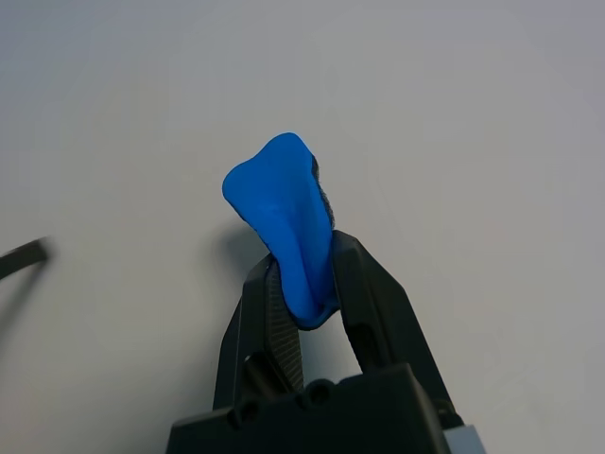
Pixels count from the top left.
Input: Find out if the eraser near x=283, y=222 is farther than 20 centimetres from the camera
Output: no
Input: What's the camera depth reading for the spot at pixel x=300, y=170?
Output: I'd estimate 12.8 centimetres.
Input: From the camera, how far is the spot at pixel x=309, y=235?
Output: Roughly 12.2 centimetres.
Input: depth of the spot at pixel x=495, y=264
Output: About 17.5 centimetres from the camera.
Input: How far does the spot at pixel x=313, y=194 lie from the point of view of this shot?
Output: Somewhere near 12.5 centimetres.
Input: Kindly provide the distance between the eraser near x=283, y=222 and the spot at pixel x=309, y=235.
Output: About 1.0 centimetres.
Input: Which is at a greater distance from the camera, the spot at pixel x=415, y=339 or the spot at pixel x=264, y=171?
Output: Looks like the spot at pixel x=264, y=171.
